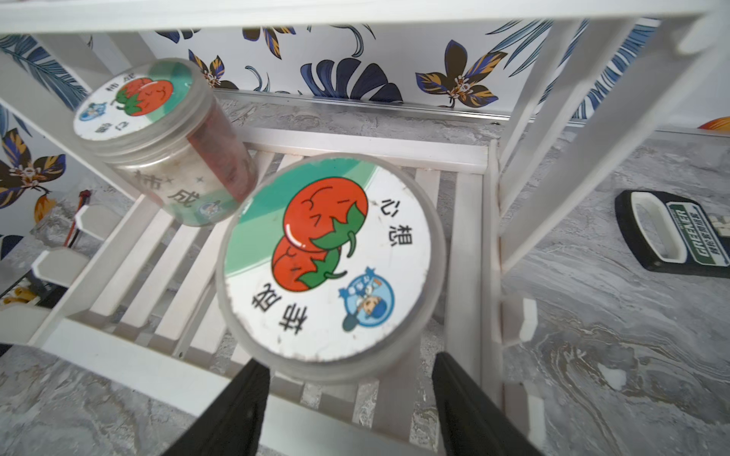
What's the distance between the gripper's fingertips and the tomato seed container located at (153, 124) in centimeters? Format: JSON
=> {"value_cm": 16.3}
